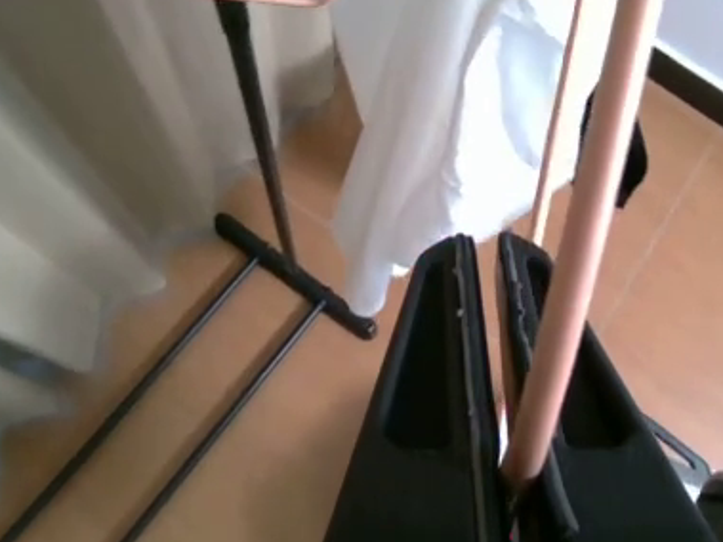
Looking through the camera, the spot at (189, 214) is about 4 feet away.
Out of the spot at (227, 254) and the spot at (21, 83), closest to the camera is the spot at (21, 83).
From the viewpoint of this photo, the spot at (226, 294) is 4 feet away.
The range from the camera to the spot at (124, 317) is 4 feet.
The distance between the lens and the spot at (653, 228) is 4 feet.
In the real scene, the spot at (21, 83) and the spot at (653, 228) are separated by 4 feet, point to point.
